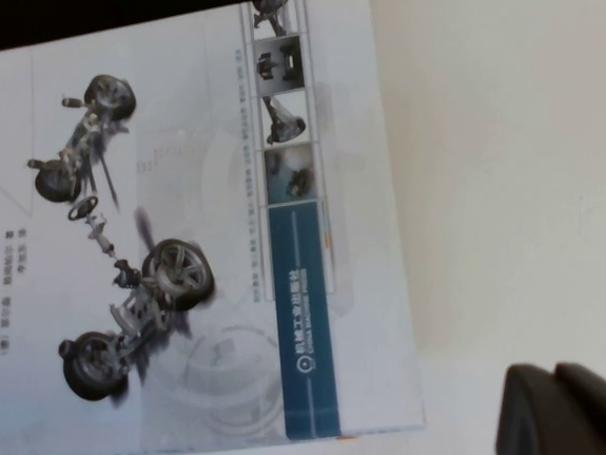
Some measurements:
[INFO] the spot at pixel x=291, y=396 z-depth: 0.212 m.
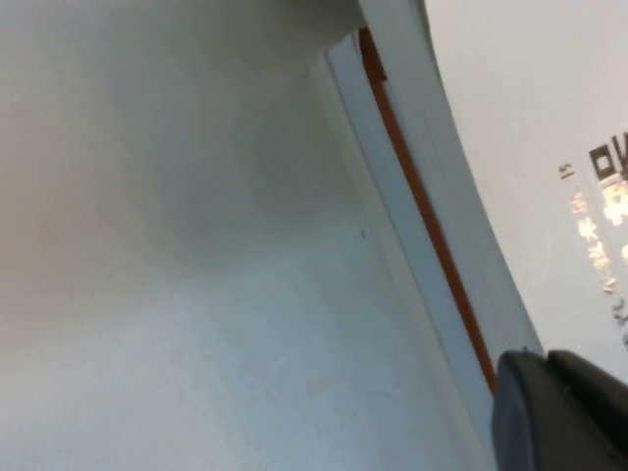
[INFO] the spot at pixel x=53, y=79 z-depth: 0.168 m.
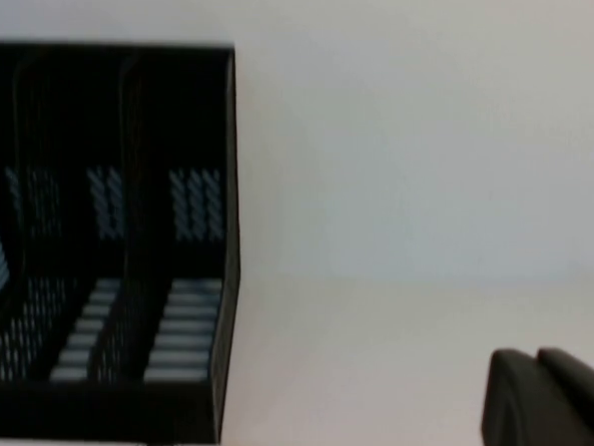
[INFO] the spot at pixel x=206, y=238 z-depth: 0.608 m.
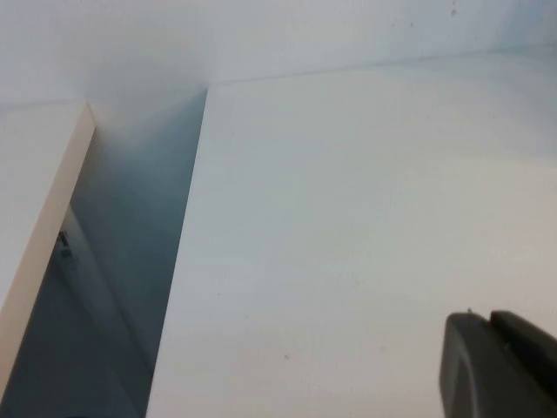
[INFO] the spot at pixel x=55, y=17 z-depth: 0.528 m.
